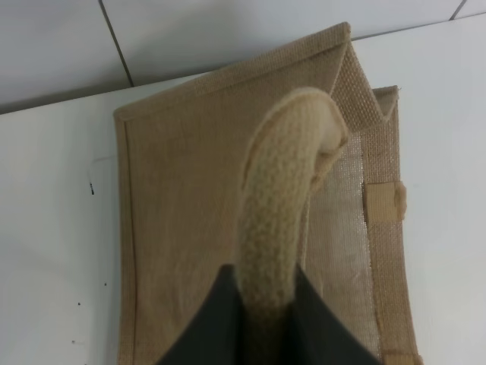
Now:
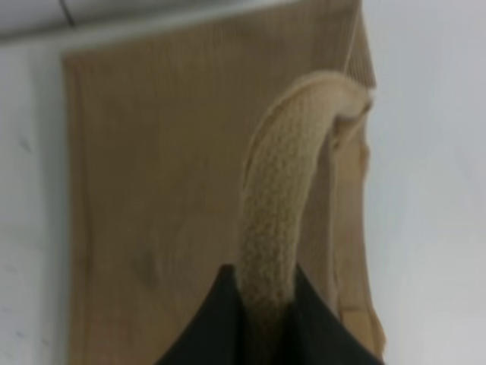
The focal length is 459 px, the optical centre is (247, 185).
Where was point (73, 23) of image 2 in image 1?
[133, 85]
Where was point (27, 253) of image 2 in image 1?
[87, 287]
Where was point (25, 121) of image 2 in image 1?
[89, 169]
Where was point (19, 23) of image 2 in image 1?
[88, 85]
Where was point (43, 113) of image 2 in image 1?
[105, 162]
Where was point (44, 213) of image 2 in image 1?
[103, 251]
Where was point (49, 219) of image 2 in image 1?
[107, 256]
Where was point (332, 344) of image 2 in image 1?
on the gripper
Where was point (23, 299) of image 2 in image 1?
[81, 330]
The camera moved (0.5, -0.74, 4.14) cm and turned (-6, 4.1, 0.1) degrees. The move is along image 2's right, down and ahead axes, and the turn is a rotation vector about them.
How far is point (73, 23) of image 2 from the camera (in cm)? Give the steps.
Same point in image 1: (133, 85)
Lens distortion: small
Corrected for the turn = (133, 85) rotated by (6, -4.1, -0.1) degrees = (93, 31)
Shift in x = 93 - 73 = 20 px
Pixels from centre = 93 - 247 = -154 px
Depth = (focal length * move right - pixels from centre * move ahead) / shift = (459 * 0.5 - (-154) * 4.14) / 20 = (229.5 - (-637.56)) / 20 = 867.06 / 20 = 43.4 cm
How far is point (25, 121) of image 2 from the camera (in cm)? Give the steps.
Same point in image 1: (89, 169)
Lens distortion: small
Corrected for the turn = (89, 169) rotated by (6, -4.1, -0.1) degrees = (49, 120)
Shift in x = 49 - 25 = 24 px
Pixels from centre = 49 - 247 = -198 px
Depth = (focal length * move right - pixels from centre * move ahead) / shift = (459 * 0.5 - (-198) * 4.14) / 24 = (229.5 - (-819.72)) / 24 = 1049.22 / 24 = 43.7 cm
